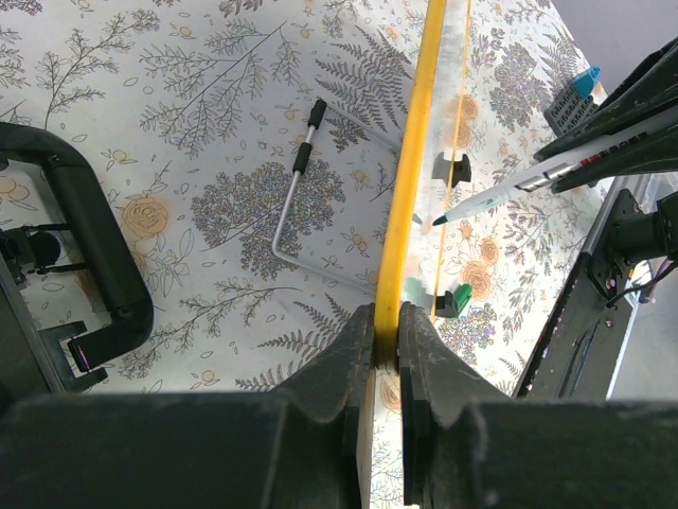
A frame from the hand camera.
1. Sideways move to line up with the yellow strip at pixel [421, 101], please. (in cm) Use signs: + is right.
0.9
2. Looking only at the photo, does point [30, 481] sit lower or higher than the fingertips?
lower
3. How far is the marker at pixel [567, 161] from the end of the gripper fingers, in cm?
10.6
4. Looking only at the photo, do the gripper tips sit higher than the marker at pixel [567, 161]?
no
